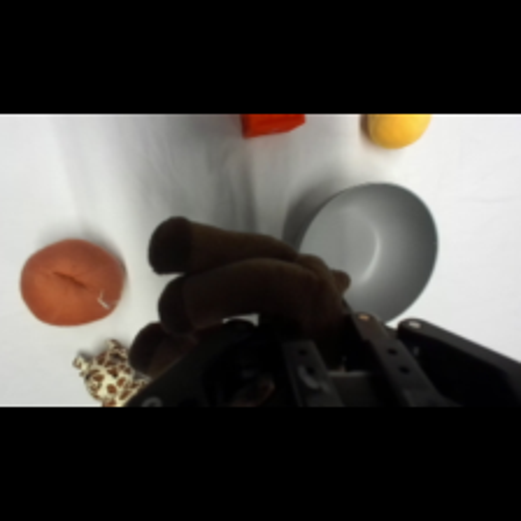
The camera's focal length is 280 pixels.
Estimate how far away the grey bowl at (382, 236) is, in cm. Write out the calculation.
Real size ≈ 16.8 cm
Edges: (334, 196), (420, 293)
Apparent size = √((420 − 334)² + (293 − 196)²) = 130 px
Distance from the camera = focal length × real size / apparent size = 280 × 16.8 / 130 = 36.2 cm
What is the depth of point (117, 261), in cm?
32.7
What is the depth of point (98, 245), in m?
0.326
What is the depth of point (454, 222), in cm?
40.6
